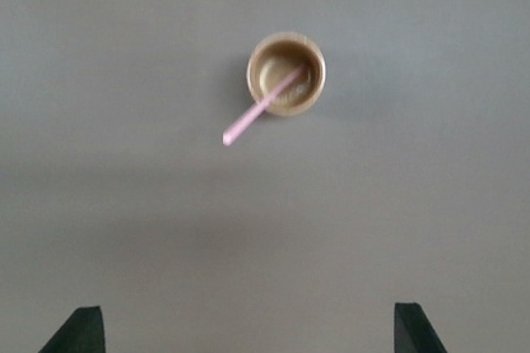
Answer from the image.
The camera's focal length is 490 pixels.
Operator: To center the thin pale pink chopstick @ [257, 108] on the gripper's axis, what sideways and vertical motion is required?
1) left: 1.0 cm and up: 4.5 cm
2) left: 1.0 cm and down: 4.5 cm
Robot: 1) left: 1.0 cm and up: 4.5 cm
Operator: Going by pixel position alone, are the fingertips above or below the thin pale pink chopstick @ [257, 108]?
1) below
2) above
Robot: 1) below
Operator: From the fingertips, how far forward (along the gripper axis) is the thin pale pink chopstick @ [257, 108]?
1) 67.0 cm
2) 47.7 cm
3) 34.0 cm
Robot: 3) 34.0 cm
